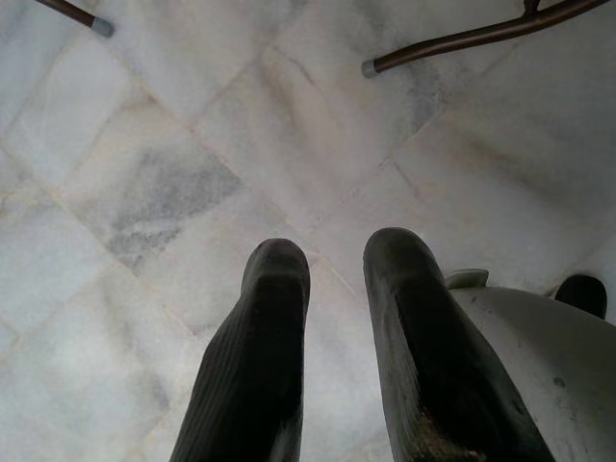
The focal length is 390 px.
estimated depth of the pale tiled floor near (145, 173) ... 26.2 inches
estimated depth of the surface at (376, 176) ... 24.7 inches
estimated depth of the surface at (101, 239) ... 26.8 inches
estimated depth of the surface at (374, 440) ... 24.9 inches
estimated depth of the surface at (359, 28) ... 24.5 inches
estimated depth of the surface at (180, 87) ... 25.9 inches
